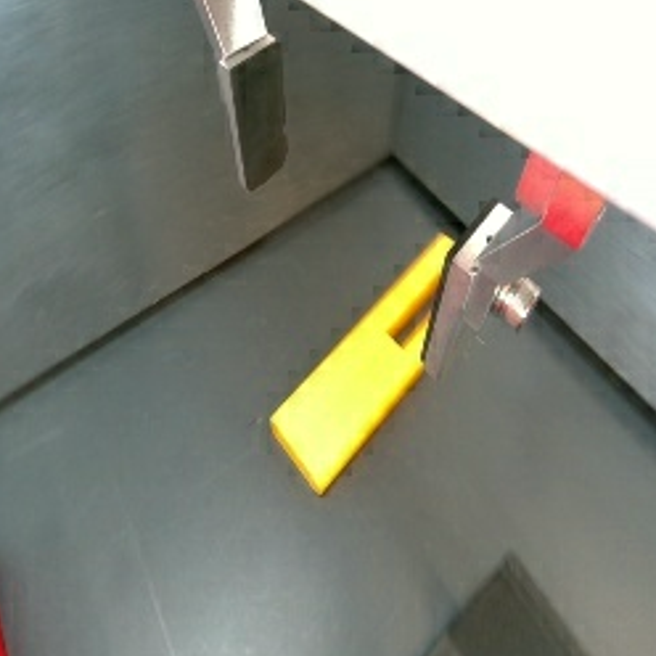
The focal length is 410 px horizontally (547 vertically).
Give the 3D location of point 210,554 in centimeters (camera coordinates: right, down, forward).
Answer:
(-5.7, 8.3, 19.9)

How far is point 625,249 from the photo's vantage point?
0.23 m

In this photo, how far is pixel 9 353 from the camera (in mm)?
228

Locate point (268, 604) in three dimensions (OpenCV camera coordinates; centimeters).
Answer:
(-2.8, 9.6, 19.0)

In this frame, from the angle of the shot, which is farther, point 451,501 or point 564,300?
point 564,300

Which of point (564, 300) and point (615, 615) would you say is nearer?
point (615, 615)

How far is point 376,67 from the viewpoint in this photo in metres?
0.31

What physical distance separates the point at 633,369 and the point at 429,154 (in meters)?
0.17

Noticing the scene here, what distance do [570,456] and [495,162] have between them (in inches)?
5.85

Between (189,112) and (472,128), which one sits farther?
(472,128)

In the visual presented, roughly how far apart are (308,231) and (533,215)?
21.8cm

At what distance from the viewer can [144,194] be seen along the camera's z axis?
0.822 feet

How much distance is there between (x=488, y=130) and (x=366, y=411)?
17.6 cm

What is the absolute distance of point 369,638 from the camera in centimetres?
18.3

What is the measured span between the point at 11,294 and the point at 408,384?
225mm

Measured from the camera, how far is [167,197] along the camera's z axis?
0.26 meters

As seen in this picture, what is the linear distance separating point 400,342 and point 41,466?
0.685ft

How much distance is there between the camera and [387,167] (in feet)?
1.09

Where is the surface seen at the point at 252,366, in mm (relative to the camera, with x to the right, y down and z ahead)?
(-45, 17, 248)

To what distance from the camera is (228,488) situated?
214mm

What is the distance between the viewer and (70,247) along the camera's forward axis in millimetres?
236

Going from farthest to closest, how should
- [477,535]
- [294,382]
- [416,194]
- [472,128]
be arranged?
[416,194]
[472,128]
[294,382]
[477,535]

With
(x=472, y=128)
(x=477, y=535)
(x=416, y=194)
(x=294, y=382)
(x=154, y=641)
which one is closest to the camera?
(x=154, y=641)
